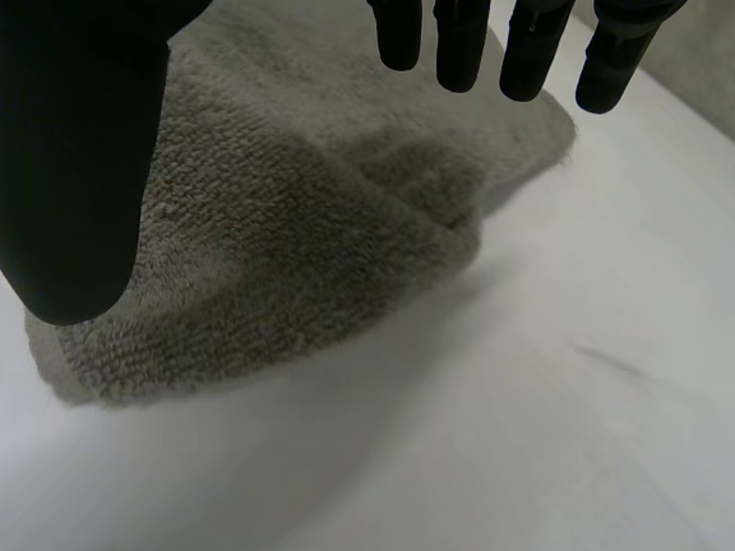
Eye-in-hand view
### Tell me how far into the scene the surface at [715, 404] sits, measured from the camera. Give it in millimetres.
257 mm, roughly.

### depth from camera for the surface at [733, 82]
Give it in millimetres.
I'd say 580 mm.

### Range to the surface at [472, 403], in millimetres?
The camera is 201 mm from the surface at [472, 403].

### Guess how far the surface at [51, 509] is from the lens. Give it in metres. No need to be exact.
About 0.14 m from the camera.

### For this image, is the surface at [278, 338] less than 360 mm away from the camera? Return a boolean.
true

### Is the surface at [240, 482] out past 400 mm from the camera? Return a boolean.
false

